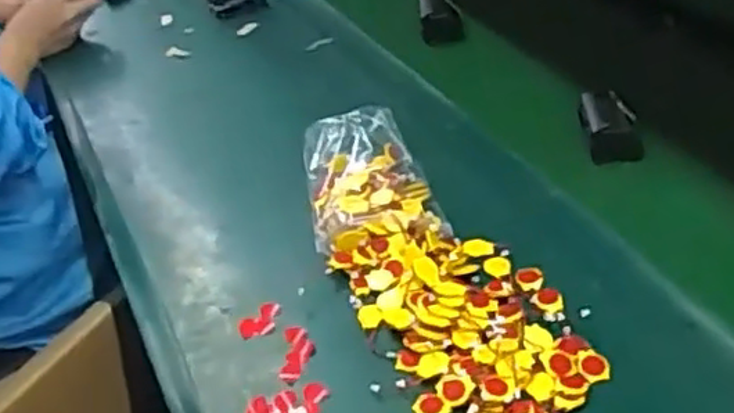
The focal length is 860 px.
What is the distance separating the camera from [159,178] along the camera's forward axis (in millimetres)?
871

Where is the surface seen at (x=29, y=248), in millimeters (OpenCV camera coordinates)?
(-402, 50, 1030)

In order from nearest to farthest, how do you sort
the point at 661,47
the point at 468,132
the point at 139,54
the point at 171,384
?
the point at 171,384 < the point at 468,132 < the point at 661,47 < the point at 139,54

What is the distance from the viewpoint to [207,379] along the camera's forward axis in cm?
62.4

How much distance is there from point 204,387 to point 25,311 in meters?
0.551

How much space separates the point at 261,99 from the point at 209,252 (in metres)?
0.309

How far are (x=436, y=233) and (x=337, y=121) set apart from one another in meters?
0.171

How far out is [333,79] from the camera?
38.85 inches

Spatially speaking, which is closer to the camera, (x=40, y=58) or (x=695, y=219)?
(x=695, y=219)

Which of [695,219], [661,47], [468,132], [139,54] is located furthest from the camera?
[139,54]

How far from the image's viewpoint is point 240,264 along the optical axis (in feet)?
2.379

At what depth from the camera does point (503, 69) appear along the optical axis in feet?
3.071

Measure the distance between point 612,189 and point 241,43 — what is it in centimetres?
53.7

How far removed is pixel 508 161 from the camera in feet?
2.546

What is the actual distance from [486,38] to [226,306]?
0.493m

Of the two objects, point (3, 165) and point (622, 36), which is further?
point (622, 36)

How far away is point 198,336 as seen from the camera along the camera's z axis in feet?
2.173

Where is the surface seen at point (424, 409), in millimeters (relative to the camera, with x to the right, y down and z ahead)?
(38, 132, 567)

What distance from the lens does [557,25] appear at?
1127 millimetres

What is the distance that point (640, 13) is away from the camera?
3.551 ft

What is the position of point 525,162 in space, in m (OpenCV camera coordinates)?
(0.141, -0.039, 0.762)

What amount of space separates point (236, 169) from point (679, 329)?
465mm
